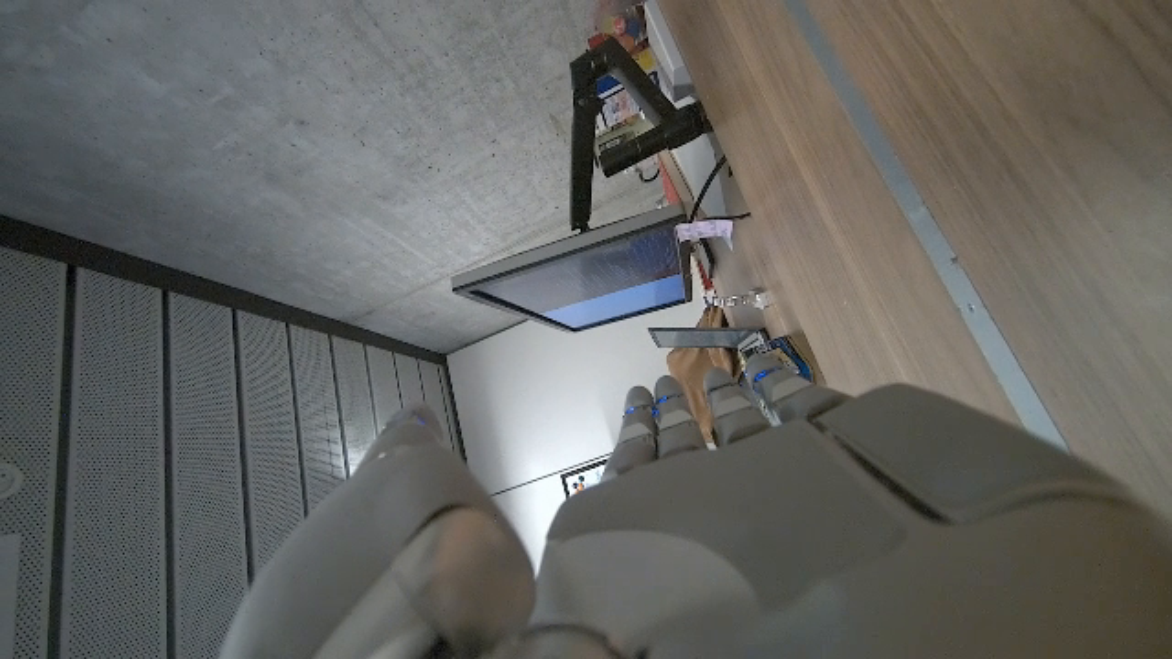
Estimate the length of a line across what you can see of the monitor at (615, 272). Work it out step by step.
True span ≈ 35.6 cm
Edges: (500, 307), (688, 250)
Apparent span = √((688 − 500)² + (307 − 250)²) = 196 px
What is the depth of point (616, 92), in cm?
92.3
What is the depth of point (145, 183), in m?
1.022
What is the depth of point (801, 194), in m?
0.367
